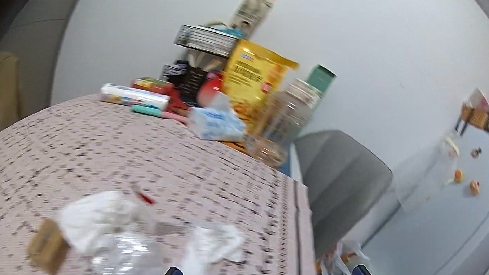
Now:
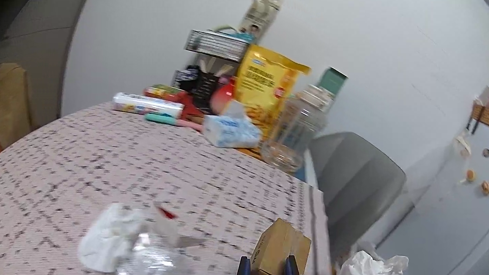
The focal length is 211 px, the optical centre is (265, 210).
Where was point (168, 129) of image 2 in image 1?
[153, 121]
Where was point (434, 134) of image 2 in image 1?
[422, 134]
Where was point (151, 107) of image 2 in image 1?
[138, 98]
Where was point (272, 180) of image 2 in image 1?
[256, 173]
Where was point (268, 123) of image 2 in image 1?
[254, 118]
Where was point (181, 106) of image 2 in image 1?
[167, 98]
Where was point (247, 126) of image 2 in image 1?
[232, 119]
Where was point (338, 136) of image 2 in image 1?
[324, 134]
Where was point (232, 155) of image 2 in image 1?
[216, 148]
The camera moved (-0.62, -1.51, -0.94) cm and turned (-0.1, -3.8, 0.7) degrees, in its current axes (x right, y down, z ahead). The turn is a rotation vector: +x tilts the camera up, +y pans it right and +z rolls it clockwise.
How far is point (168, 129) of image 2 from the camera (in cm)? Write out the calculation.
Match in image 1: (153, 121)
Lens distortion: too large to triangulate
Estimated depth ~ 44.4 cm
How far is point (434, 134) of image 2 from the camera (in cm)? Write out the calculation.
Match in image 1: (422, 134)
Lens distortion: too large to triangulate
Estimated depth ~ 78.1 cm
